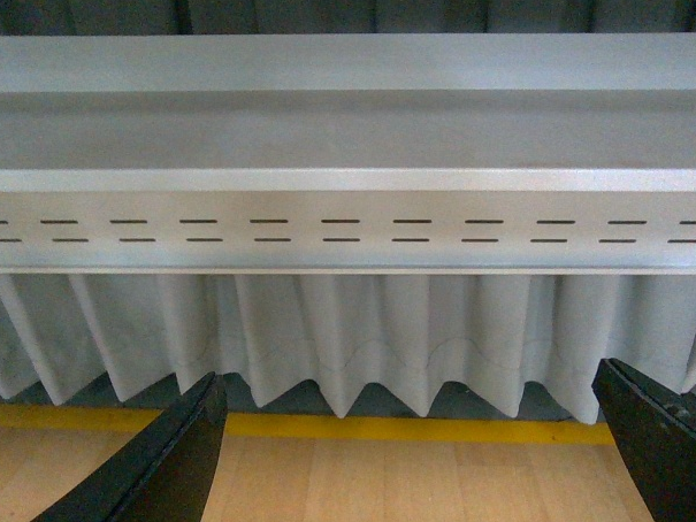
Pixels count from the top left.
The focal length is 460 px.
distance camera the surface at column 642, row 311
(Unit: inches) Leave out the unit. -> 27.0
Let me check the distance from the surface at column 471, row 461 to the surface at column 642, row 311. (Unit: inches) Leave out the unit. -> 14.0
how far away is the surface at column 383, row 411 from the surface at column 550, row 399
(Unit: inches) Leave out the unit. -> 11.5
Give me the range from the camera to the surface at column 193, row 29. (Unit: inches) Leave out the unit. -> 21.4
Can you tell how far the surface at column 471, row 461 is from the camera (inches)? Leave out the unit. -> 28.8
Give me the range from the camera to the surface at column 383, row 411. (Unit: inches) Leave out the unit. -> 31.7
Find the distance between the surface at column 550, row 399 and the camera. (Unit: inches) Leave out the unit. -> 30.9
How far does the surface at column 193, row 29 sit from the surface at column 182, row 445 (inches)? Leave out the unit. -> 22.7
